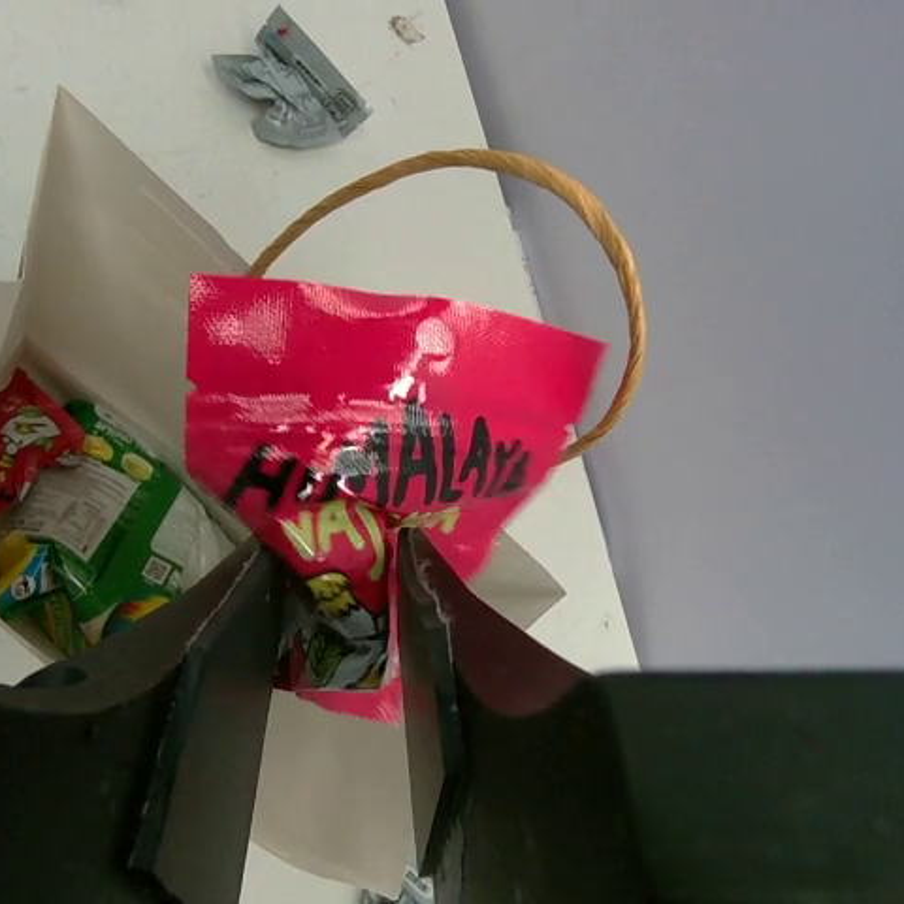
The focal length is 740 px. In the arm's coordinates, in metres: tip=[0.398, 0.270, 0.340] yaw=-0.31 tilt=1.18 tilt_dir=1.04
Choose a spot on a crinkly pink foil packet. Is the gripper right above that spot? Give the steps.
Crinkly pink foil packet: pixel (381, 443)
Where the gripper would land: (340, 545)
Offset right in the picture: about -0.006 m (measured in the arm's xy plane; from this camera angle, the point appears right of the landing spot)
Offset up in the picture: about 0.014 m
Picture right, in the arm's axes = (cos(yaw), sin(yaw)) = (cos(-0.31), sin(-0.31)) = (0.952, -0.305)
Picture up, in the arm's axes = (-sin(yaw), cos(yaw)) = (0.305, 0.952)
Move = offset right * picture right + offset up * picture up = -0.006 * (0.952, -0.305) + 0.014 * (0.305, 0.952) = (-0.001, 0.015) m
Target = tip + move = (0.398, 0.270) + (-0.001, 0.015) = (0.397, 0.285) m
Length of the move = sqrt((-0.001)^2 + 0.015^2) = 0.015 m
Lined up (within 0.02 m)? 0.015 < 0.02, so yes
